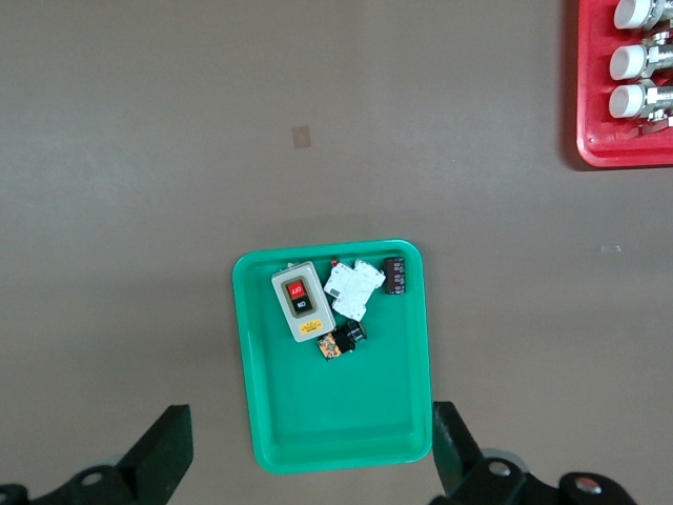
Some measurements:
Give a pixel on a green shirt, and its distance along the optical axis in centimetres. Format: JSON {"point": null, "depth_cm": null}
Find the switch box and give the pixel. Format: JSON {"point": [300, 300]}
